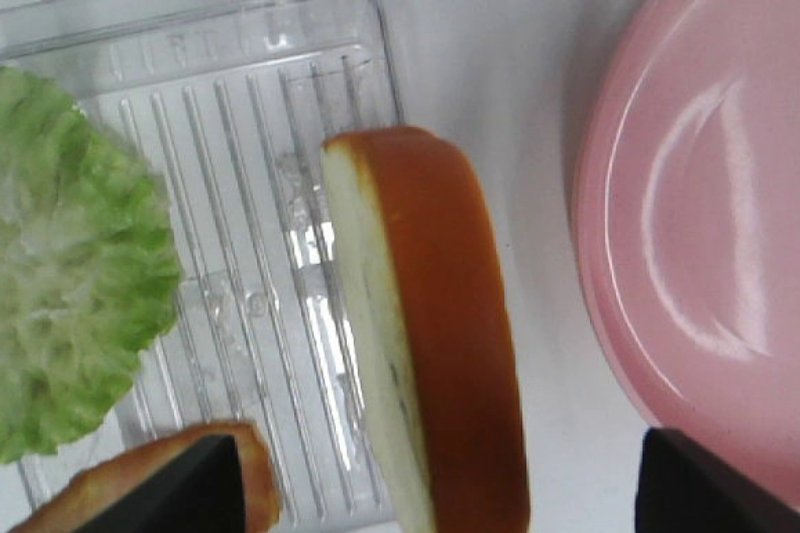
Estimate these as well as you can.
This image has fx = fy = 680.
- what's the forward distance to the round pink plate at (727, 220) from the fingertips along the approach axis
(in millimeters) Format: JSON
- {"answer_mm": 134}
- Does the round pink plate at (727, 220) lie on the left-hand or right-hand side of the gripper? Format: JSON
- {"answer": "right"}
